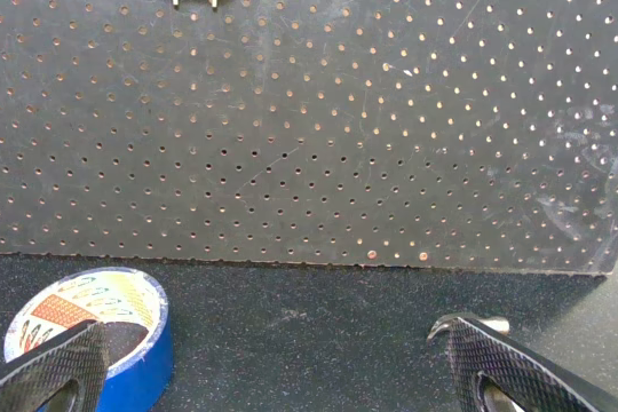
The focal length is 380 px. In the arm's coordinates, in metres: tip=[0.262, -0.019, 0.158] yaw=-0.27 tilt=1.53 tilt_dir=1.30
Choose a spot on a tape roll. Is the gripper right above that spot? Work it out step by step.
Tape roll: at (113, 295)
Where the gripper would land: below the picture
Gap right in the picture ≈ -0.110 m
Gap up in the picture ≈ 0.127 m
Picture right, in the arm's axes = (cos(yaw), sin(yaw)) = (cos(-0.27), sin(-0.27)) = (0.964, -0.267)
Picture up, in the arm's axes = (-sin(yaw), cos(yaw)) = (0.267, 0.964)
Move = gap right × picture right + gap up × picture up = -0.110 × (0.964, -0.267) + 0.127 × (0.267, 0.964) = (-0.072, 0.152) m
Target = tip + move = (0.262, -0.019) + (-0.072, 0.152) = (0.190, 0.133) m
Length of the move = √((-0.072)² + 0.152²) = 0.168 m
Lined up (within 0.02 m)? 0.168 ≥ 0.02, so no
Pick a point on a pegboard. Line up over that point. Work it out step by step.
Pegboard: at (380, 132)
Where the gripper would land: below the picture
Gap right in the picture ≈ 0.084 m
Gap up in the picture ≈ 0.238 m
Picture right, in the arm's axes = (cos(yaw), sin(yaw)) = (cos(-0.27), sin(-0.27)) = (0.964, -0.267)
Picture up, in the arm's axes = (-sin(yaw), cos(yaw)) = (0.267, 0.964)
Move = gap right × picture right + gap up × picture up = 0.084 × (0.964, -0.267) + 0.238 × (0.267, 0.964) = (0.145, 0.207) m
Target = tip + move = (0.262, -0.019) + (0.145, 0.207) = (0.407, 0.188) m
Length of the move = √(0.145² + 0.207²) = 0.253 m
Lined up before the move (within 0.02 m)? 0.253 ≥ 0.02, so no
